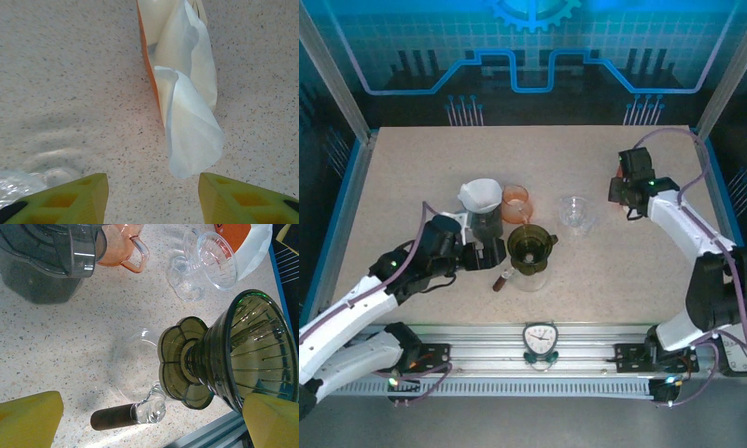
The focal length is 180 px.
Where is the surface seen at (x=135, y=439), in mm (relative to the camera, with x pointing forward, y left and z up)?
(262, 20, -150)

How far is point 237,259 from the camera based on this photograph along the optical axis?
43.8 cm

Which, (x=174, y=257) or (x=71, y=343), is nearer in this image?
(x=71, y=343)

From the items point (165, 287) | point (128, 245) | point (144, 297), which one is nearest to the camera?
point (128, 245)

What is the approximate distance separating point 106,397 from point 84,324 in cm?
10.7

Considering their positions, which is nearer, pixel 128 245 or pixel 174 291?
pixel 128 245

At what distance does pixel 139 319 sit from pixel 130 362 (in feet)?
0.239

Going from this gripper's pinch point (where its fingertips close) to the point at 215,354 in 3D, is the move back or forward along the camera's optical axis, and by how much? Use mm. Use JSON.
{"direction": "forward", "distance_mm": 25}

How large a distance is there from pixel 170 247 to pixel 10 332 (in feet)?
1.029

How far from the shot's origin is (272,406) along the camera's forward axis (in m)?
0.073

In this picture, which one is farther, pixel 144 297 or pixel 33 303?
pixel 144 297

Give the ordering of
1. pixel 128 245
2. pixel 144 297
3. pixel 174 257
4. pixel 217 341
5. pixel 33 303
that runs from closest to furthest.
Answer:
pixel 217 341 → pixel 33 303 → pixel 128 245 → pixel 144 297 → pixel 174 257

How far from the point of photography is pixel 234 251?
436 mm

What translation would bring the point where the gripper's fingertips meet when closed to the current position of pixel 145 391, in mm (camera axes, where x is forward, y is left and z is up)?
(191, 7, -53)

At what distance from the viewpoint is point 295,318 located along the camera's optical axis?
629 millimetres

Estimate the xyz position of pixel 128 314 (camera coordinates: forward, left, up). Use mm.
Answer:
(290, 34, 33)

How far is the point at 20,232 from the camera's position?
0.450 ft

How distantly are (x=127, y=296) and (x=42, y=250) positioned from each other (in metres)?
0.159

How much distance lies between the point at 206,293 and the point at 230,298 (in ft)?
0.286

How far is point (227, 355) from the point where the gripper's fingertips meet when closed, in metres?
0.052

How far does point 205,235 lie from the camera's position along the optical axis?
30.0 cm

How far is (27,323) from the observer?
0.215 meters

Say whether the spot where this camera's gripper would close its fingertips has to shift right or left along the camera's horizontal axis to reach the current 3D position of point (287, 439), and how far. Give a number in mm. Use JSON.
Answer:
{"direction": "right", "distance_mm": 48}

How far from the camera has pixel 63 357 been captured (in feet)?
0.755

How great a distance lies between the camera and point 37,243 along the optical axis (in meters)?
0.143

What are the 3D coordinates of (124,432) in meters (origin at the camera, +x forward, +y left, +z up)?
(0.255, 0.036, -0.136)

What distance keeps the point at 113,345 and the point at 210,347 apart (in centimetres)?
17.0
